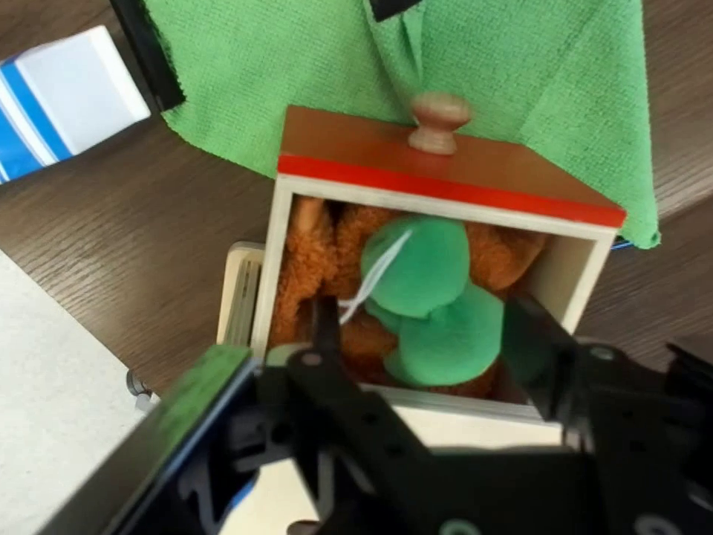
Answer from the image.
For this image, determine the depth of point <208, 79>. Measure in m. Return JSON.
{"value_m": 0.240}
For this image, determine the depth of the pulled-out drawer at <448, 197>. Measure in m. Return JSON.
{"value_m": 0.167}
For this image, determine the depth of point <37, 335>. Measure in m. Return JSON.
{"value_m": 1.192}
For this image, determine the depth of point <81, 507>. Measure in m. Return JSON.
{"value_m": 0.081}
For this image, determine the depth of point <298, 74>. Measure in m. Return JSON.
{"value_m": 0.241}
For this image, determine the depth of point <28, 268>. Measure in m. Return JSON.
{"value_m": 0.283}
